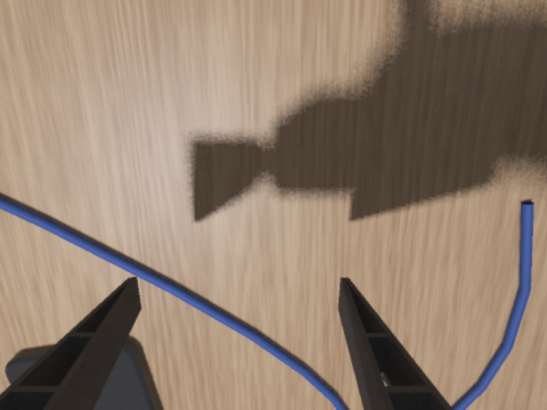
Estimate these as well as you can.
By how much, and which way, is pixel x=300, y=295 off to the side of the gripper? It's 0.026 meters right.
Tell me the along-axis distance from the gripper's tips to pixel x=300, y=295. It's 0.053 meters.
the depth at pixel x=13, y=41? 0.149 meters or so.
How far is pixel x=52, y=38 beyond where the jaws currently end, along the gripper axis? Approximately 0.056 meters.
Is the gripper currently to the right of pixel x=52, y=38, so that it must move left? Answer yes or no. yes
